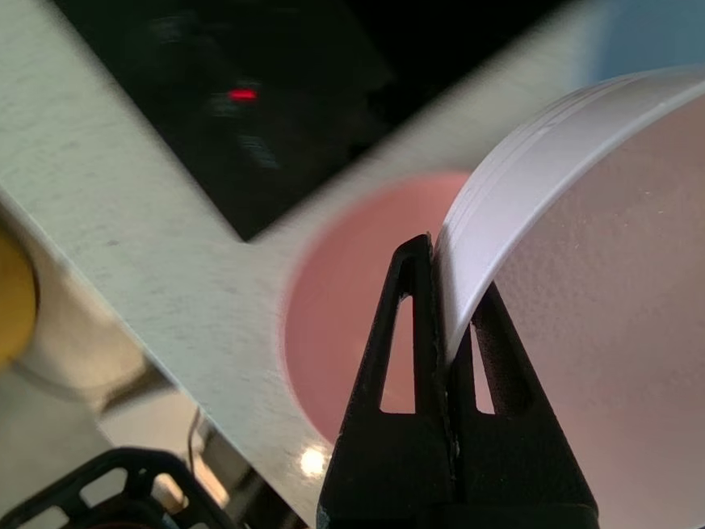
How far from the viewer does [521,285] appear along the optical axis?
167 millimetres

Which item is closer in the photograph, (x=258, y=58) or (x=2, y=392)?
(x=258, y=58)

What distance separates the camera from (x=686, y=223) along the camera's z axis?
0.160 m

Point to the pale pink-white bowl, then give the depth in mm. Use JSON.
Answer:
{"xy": [670, 304], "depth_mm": 172}

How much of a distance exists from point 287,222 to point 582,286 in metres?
0.206

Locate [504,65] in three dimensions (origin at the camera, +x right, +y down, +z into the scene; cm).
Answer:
(8.4, -11.0, 28.9)

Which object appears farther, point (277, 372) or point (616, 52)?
point (277, 372)

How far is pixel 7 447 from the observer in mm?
1448

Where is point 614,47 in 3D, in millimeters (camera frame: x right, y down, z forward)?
(143, -119, 282)

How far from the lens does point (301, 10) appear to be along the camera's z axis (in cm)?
29.5

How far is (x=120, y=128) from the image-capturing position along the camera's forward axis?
332 millimetres

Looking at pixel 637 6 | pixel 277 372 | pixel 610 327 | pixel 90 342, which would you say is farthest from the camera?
pixel 90 342

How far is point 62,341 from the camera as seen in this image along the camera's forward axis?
1.337m

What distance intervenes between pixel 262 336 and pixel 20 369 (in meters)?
1.308

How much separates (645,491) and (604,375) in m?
0.039

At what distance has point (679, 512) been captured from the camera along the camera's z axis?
157 mm

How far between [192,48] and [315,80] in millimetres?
73

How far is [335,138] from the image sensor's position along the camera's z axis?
1.022ft
